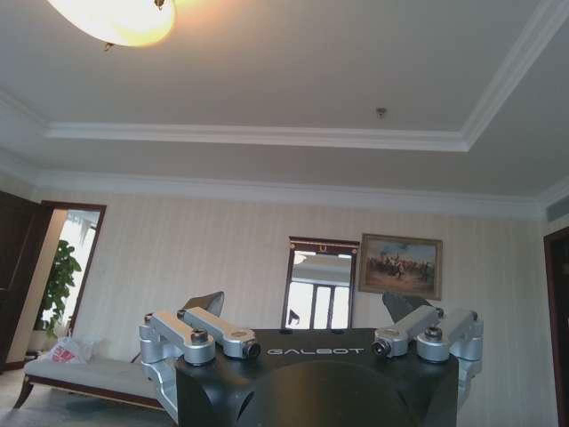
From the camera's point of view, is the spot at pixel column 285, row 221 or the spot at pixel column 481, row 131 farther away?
The spot at pixel column 285, row 221
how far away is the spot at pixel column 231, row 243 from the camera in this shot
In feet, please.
12.4 feet
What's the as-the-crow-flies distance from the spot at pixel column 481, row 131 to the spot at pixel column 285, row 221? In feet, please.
6.5 feet
